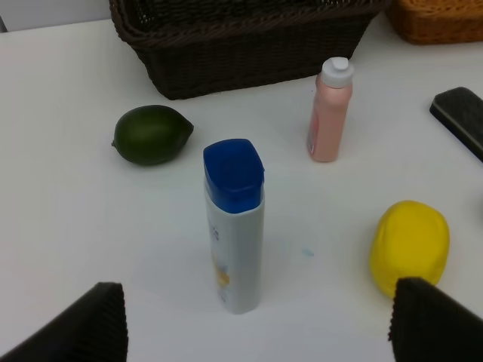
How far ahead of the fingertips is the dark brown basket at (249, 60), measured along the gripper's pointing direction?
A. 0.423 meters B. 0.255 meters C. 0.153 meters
A
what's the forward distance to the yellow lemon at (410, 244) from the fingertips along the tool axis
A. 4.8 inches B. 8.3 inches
B
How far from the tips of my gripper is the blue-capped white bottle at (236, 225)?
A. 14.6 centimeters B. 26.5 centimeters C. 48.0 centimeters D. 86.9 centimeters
A
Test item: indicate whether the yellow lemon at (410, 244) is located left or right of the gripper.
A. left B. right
B
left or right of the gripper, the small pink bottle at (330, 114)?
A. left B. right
B
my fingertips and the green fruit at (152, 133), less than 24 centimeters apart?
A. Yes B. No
B
